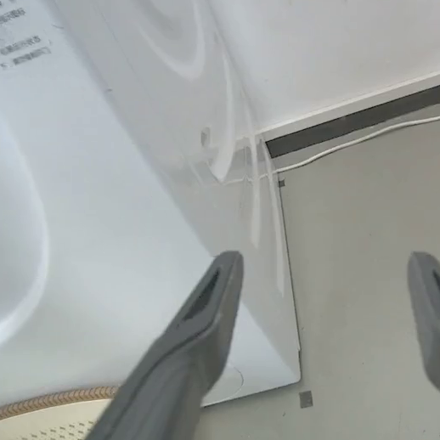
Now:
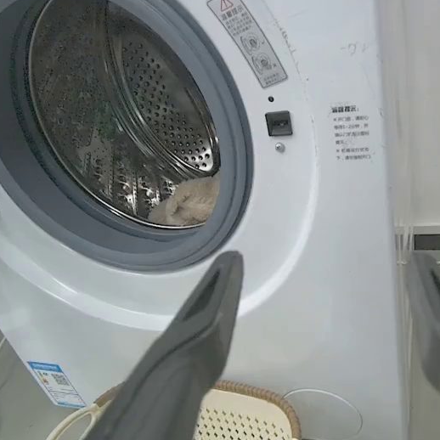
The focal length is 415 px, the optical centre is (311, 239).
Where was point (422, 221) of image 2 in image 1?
[271, 123]
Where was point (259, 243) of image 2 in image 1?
out of view
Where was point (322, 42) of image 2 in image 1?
out of view
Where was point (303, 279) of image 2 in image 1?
[73, 251]
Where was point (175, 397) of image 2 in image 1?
on the gripper
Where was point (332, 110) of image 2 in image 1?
out of view
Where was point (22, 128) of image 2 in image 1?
out of view
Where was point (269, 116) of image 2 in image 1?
out of view
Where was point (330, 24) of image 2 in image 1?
out of view
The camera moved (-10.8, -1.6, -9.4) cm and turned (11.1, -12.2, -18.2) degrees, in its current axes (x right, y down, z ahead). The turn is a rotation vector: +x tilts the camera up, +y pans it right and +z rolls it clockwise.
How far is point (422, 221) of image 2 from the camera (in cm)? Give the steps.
In image 1: (271, 123)
Lens distortion: small
Corrected for the turn = (271, 123) rotated by (-11.1, 12.2, 18.2) degrees = (383, 212)
Disparity in x = 383 - 422 = -39 px
Pixels from centre = 383 - 311 = 72 px
Depth = (focal length * move right - pixels from centre * move ahead) / disparity = (415 * (-10.8) - 72 * (-9.4)) / (-39) = (-4482 - (-676.8)) / (-39) = -3805.2 / (-39) = 97.6 cm
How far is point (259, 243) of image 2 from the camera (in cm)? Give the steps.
In image 1: out of view, so can't triangulate
Estimated depth ≈ 45.0 cm
